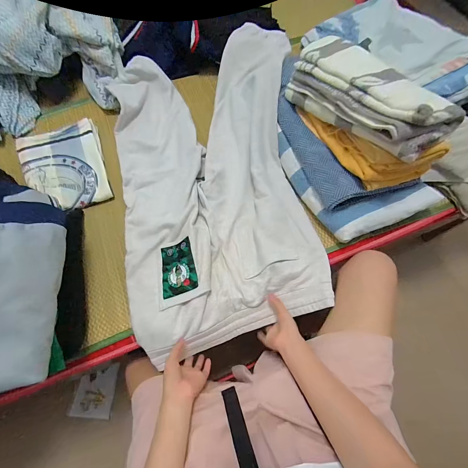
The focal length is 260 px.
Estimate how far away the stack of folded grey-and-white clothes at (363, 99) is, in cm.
53.7
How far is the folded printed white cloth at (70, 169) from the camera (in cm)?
68.5
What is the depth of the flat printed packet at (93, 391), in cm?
89.1
